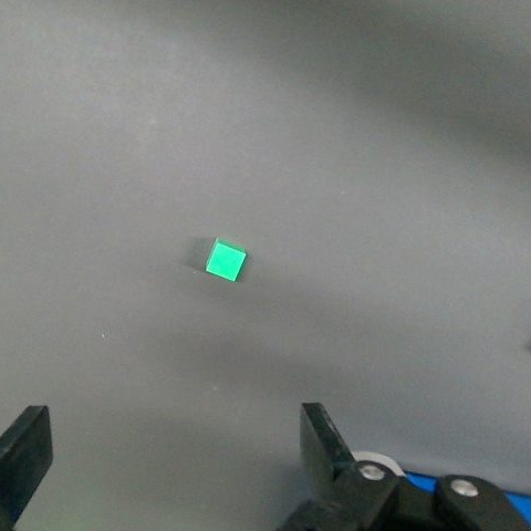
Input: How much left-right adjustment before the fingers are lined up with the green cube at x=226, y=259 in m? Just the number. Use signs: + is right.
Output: 0.035
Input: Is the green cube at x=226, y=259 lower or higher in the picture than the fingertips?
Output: higher
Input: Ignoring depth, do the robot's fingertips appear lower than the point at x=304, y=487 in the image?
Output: no
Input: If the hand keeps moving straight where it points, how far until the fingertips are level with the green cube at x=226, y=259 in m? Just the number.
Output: 0.331
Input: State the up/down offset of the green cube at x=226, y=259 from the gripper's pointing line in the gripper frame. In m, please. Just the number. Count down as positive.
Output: -0.046
